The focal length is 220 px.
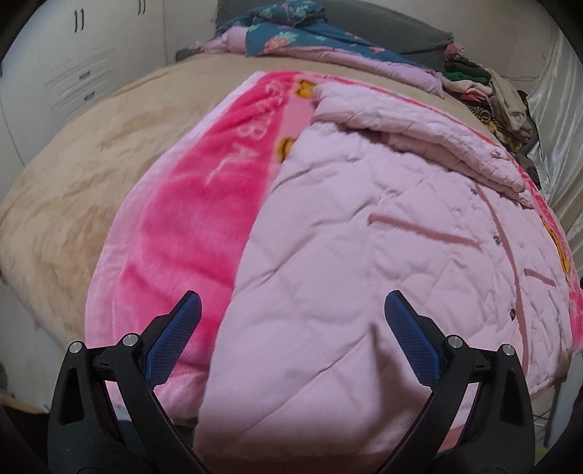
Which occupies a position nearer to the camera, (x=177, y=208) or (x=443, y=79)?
(x=177, y=208)

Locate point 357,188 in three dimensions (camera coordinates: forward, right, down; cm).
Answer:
(18.9, 5.9, -3.7)

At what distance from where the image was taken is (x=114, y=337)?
0.117m

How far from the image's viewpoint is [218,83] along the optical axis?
1.750 feet

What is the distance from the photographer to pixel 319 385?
0.289ft

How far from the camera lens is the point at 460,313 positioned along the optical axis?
0.122 metres

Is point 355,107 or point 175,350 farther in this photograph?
point 355,107

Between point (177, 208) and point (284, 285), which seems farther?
point (177, 208)

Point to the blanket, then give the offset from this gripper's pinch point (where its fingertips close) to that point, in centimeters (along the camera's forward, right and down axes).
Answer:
(190, 218), offset (5.7, -9.1, -4.5)

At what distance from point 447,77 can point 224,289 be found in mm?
2144

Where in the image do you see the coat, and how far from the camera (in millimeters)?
(364, 274), 130 millimeters

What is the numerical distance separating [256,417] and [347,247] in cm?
11.3

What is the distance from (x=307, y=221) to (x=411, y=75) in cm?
134.7

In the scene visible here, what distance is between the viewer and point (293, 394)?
0.280 feet

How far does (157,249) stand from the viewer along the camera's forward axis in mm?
167

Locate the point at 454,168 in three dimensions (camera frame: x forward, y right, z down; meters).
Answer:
(0.265, 0.252, -0.094)

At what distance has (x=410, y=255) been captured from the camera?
0.499 ft

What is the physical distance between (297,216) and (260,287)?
2.38 inches

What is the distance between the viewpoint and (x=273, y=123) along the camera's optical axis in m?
0.324
